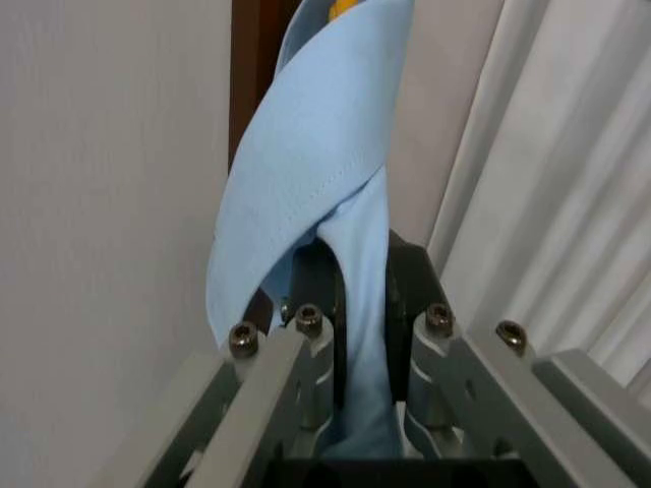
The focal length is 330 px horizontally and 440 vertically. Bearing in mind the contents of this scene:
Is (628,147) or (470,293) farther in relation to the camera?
(470,293)

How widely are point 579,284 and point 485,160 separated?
0.179m

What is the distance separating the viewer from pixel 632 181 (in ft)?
1.249

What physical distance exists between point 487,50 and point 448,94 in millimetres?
68

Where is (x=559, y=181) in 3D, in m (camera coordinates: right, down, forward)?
(0.314, -0.057, 0.436)

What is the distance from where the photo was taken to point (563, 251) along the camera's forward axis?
0.449 metres

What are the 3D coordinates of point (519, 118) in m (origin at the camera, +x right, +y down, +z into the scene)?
(0.274, -0.126, 0.461)

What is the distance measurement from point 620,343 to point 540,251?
0.403 ft

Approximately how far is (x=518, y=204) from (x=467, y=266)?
11.9cm

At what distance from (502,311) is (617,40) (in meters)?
0.304

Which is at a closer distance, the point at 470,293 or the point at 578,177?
the point at 578,177

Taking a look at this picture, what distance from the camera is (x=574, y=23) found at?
0.396 m

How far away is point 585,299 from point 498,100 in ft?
0.771

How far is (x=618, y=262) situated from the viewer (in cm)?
40.5

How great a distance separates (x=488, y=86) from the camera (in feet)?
1.587

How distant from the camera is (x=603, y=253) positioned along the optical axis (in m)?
0.414

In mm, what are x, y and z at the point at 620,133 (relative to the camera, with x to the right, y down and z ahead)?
(344, -91, 381)

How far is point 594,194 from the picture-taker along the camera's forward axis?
40.9cm

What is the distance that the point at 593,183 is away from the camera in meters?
0.408

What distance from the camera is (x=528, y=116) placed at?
451mm

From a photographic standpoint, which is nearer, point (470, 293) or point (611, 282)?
point (611, 282)
